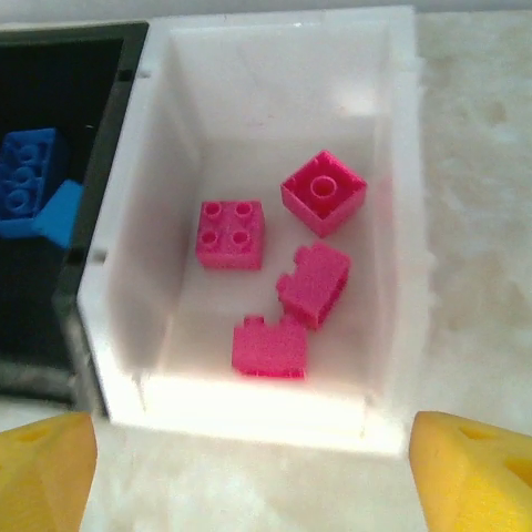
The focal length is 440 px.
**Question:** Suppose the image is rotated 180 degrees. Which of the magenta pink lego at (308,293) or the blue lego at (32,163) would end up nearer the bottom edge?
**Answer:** the blue lego

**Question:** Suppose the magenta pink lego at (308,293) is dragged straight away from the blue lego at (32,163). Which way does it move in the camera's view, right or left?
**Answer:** right

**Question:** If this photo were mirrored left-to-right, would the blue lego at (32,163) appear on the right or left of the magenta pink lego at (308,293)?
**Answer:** right

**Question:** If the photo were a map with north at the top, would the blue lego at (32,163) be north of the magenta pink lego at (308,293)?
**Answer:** yes

